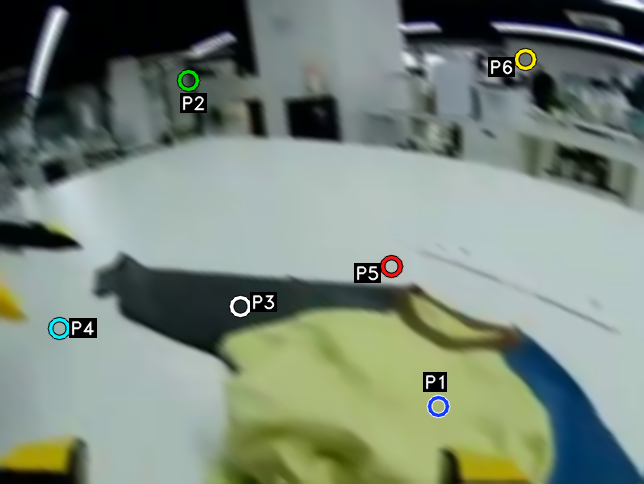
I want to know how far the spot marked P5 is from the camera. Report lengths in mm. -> 465mm
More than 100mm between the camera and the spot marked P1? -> yes
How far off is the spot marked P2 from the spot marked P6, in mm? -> 5976mm
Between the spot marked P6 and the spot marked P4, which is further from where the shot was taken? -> the spot marked P6
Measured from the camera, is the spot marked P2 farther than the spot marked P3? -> yes
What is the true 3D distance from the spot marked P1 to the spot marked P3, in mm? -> 236mm
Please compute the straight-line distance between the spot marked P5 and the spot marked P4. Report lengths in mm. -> 427mm
